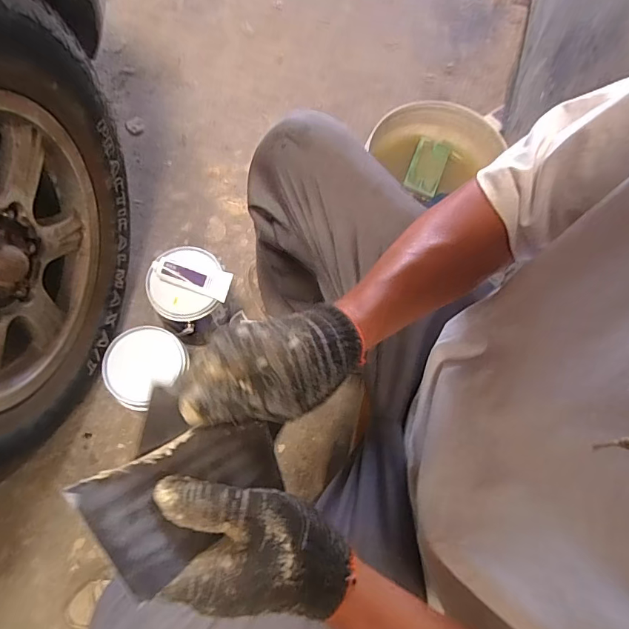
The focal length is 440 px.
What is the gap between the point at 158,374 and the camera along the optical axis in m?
0.731

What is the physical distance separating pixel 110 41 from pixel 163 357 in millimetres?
979

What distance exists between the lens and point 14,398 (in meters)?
0.623

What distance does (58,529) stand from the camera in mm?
745

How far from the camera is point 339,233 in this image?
510mm

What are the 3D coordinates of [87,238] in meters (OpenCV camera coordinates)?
(-0.413, -0.134, 0.772)

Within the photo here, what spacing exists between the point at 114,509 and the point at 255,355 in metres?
0.118

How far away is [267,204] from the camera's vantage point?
0.556m

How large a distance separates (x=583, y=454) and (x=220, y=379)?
8.71 inches

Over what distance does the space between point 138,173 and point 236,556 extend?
3.463 ft

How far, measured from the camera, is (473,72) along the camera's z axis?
1.252m

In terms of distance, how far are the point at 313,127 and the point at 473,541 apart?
1.441ft

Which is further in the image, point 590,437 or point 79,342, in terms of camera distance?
point 79,342

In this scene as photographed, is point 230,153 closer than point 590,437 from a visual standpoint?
No

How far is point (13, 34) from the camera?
0.491m

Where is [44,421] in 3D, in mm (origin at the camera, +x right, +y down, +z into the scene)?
(-454, 179, 677)

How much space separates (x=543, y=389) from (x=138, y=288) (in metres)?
0.875

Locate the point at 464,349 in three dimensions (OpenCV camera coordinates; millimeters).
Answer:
(138, 35, 424)

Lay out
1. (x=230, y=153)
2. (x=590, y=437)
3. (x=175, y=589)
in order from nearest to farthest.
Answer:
(x=175, y=589)
(x=590, y=437)
(x=230, y=153)

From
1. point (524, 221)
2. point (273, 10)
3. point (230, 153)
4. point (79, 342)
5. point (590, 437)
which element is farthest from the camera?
point (273, 10)

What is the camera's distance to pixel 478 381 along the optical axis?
1.279 feet

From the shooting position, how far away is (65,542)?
745 millimetres

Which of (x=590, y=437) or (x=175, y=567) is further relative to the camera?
(x=590, y=437)
